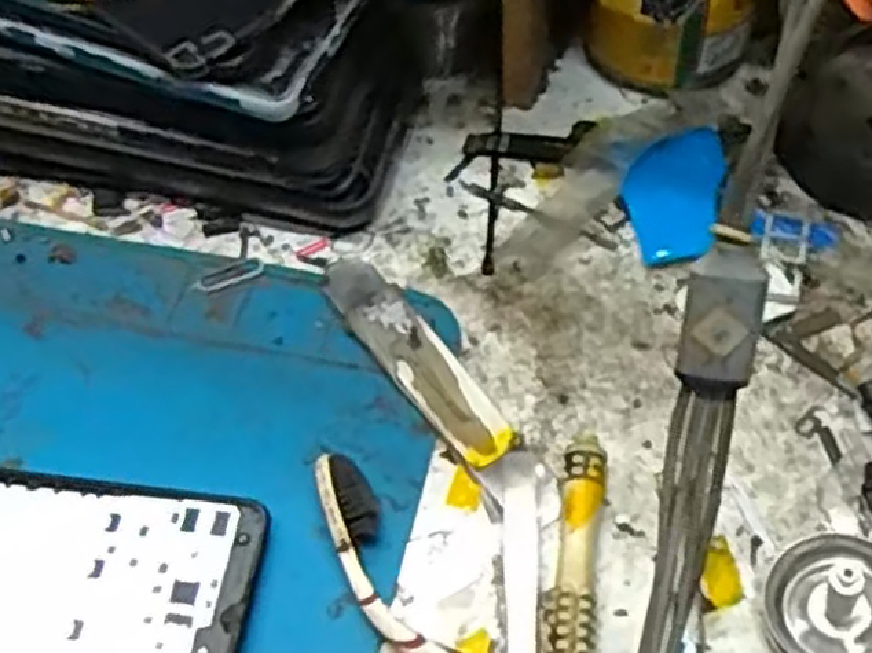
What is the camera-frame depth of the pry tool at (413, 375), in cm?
35.4
